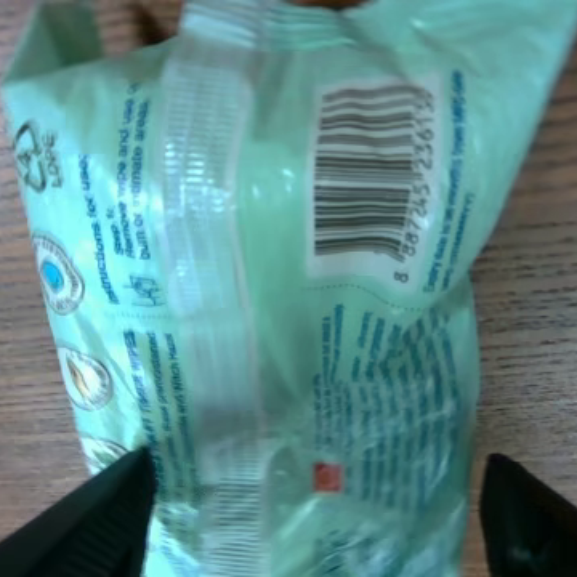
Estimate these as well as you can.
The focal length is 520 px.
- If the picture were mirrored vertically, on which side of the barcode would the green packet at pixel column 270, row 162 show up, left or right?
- Left
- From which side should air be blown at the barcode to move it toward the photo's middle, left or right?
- Right
